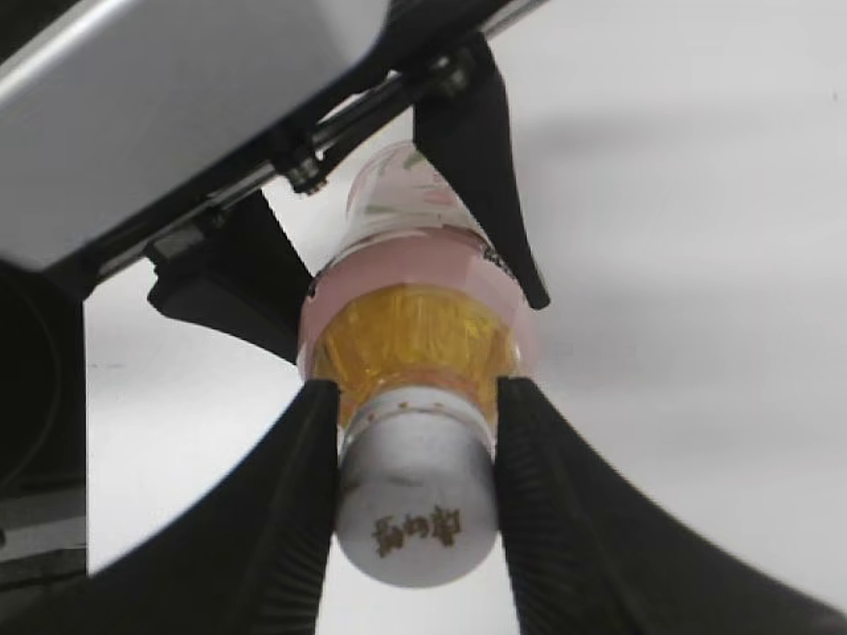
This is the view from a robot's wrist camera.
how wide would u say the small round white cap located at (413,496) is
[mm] roughly 25mm
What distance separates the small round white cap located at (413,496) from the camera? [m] roughly 0.101m
